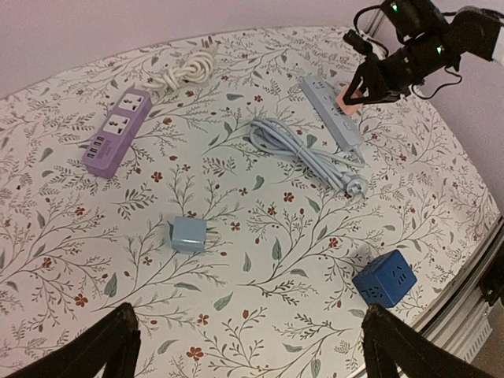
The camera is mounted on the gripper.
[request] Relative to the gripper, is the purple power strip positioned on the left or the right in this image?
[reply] Left.
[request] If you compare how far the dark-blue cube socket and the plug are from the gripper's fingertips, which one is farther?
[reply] The plug.
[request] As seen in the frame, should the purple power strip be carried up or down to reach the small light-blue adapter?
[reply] Down.
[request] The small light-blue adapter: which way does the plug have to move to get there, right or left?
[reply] Left.
